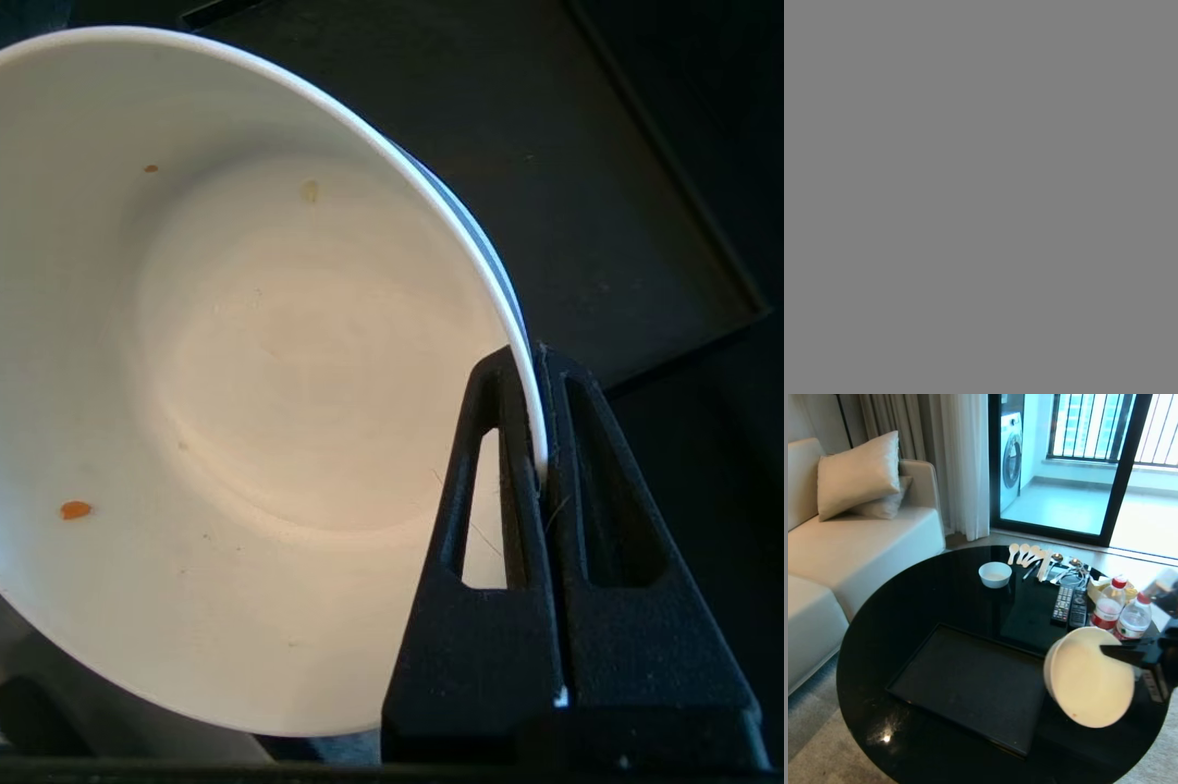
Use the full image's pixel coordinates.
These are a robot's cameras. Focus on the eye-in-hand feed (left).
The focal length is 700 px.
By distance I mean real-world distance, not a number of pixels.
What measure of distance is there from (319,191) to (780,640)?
0.33 m

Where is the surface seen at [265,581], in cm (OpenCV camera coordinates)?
(-3.1, 4.7, 17.9)

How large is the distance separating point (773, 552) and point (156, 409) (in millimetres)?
322

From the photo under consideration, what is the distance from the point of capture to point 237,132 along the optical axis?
0.501 ft

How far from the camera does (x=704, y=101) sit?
1.447ft

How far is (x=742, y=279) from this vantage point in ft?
1.29

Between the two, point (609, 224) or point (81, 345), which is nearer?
point (81, 345)

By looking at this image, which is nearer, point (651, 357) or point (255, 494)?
point (255, 494)

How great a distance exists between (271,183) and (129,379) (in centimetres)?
6.3

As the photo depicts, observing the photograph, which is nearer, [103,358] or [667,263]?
[103,358]

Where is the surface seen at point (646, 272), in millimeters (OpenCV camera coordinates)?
(153, -72, 408)

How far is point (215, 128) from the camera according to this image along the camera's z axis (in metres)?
0.15

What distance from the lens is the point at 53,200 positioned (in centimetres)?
15.9

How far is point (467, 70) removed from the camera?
475 millimetres

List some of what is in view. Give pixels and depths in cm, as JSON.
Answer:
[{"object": "dish", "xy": [188, 369], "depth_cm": 19.0}, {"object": "black tray", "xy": [560, 165], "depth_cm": 44.2}]

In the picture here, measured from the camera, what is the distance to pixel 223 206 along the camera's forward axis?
17.0 centimetres

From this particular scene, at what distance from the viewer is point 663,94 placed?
44.8 cm

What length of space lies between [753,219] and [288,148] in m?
0.36
